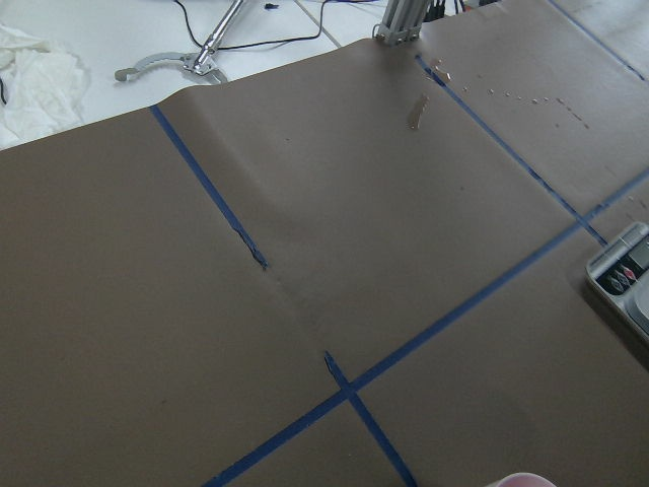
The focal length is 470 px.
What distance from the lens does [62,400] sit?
1.271ft

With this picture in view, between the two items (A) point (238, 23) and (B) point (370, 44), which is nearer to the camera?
(B) point (370, 44)

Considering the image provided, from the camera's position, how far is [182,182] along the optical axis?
0.52 meters

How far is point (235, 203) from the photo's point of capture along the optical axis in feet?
1.71

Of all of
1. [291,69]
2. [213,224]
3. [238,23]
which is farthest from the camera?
[238,23]

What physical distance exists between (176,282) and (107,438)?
0.15 m

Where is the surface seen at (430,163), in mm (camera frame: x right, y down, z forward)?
(138, -108, 616)

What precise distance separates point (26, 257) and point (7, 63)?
398mm

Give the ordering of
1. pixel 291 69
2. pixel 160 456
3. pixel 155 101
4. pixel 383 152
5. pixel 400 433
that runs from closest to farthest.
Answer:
pixel 160 456
pixel 400 433
pixel 383 152
pixel 291 69
pixel 155 101

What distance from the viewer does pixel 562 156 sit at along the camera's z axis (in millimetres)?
679

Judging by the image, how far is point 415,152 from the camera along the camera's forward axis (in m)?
0.62

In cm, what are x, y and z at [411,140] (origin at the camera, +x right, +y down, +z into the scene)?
(11.5, -14.1, 63.0)

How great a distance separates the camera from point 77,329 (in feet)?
1.37

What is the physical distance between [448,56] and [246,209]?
1.462 feet

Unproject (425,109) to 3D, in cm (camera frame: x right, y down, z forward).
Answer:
(14.2, -19.4, 66.9)

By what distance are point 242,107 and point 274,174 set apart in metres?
0.11

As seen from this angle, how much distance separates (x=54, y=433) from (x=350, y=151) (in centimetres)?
42.9

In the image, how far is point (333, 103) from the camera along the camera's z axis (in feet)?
2.08

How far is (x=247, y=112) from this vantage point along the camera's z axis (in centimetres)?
59.6

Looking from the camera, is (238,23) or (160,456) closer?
(160,456)

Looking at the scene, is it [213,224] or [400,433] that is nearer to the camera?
[400,433]

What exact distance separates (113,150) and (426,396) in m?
0.42

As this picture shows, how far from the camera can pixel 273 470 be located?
0.39m
